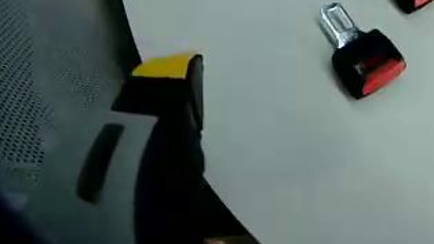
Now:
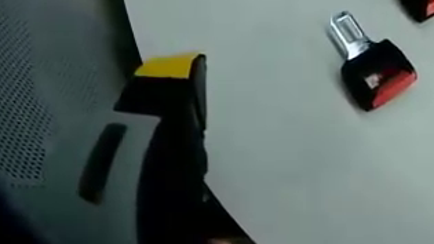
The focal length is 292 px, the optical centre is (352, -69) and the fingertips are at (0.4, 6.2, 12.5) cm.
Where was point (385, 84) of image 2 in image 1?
[373, 72]
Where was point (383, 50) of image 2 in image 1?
[372, 39]
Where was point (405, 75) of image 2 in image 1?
[394, 63]
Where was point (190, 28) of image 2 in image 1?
[187, 21]
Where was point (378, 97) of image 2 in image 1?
[367, 84]
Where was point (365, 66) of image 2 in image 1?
[355, 55]
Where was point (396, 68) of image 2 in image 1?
[384, 56]
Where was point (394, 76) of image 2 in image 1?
[383, 64]
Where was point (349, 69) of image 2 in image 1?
[339, 58]
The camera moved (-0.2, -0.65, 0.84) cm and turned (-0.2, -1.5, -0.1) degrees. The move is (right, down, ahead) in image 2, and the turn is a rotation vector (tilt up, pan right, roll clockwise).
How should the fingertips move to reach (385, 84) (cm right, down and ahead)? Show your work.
Match in image 1: (373, 72)
Lens distortion: too large to triangulate
Depth by eye ≈ 19.6 cm
Right of the camera ≈ 2.4 cm
Down from the camera ≈ 11.4 cm
From the fingertips = (right, down, depth) - fingertips = (2.4, 11.4, 19.6) - (0.4, 6.2, 12.5) = (2.0, 5.2, 7.1) cm
Would the fingertips close on that exact spot? no
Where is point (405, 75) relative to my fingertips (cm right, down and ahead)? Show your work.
Match in image 1: (394, 63)
Lens distortion: too large to triangulate
Depth by eye ≈ 20.3 cm
Right of the camera ≈ 4.1 cm
Down from the camera ≈ 11.0 cm
From the fingertips = (right, down, depth) - fingertips = (4.1, 11.0, 20.3) - (0.4, 6.2, 12.5) = (3.7, 4.8, 7.8) cm
Would the fingertips close on that exact spot? no
